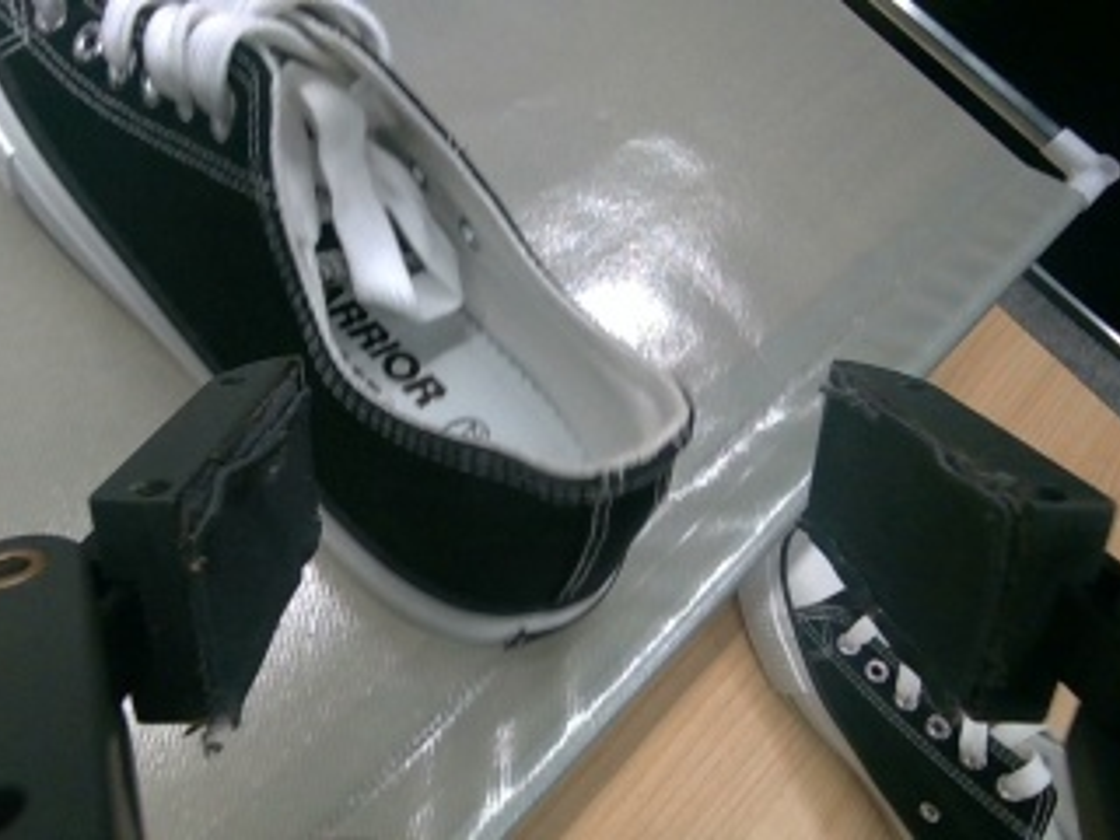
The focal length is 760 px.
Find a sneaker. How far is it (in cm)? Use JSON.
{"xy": [215, 148], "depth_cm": 15.0}
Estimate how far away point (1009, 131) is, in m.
0.308
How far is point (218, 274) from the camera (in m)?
0.156
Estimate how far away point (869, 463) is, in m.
0.094
